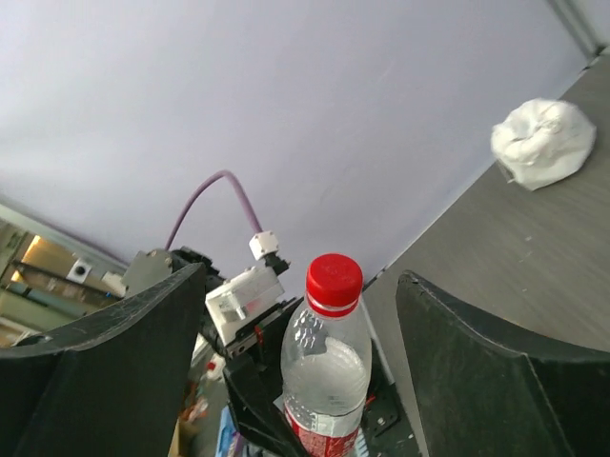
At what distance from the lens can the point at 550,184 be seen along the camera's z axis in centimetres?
65.4

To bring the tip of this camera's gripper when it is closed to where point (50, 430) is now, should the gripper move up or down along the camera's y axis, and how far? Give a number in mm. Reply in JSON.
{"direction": "down", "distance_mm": 17}

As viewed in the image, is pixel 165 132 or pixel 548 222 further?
pixel 165 132

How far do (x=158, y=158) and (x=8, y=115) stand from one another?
286mm

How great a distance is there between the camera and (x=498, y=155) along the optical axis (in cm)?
67.3

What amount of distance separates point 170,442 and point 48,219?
2.982ft

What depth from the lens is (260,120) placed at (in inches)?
30.69

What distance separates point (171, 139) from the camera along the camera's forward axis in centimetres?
77.9

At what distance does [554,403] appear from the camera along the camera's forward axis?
55mm

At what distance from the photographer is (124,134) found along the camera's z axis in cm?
76.3

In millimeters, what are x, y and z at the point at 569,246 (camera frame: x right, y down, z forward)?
(407, 28, 571)

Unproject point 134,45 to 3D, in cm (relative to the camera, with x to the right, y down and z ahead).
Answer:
(-31.8, -34.0, 68.6)

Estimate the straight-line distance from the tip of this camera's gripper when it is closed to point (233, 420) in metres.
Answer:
0.236

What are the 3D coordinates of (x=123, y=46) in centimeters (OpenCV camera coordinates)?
(-33.9, -33.8, 68.5)

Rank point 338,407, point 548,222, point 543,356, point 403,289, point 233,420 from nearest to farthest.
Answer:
point 543,356
point 403,289
point 338,407
point 233,420
point 548,222

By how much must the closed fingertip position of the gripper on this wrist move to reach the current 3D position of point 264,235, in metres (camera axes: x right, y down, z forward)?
(-0.032, -0.012, 0.157)

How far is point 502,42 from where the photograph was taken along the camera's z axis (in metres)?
0.749

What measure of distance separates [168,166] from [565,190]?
763 millimetres

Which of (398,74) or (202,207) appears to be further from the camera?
(202,207)

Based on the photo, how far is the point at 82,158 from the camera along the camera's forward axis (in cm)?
77.8

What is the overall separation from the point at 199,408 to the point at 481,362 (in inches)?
53.23

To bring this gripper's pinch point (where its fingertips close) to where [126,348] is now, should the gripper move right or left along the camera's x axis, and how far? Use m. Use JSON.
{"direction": "left", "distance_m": 0.038}

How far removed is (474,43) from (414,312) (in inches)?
31.45

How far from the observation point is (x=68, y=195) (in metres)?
0.814

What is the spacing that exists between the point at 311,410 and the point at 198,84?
665mm

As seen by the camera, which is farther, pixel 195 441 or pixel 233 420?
pixel 195 441

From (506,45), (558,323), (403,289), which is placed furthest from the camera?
(506,45)
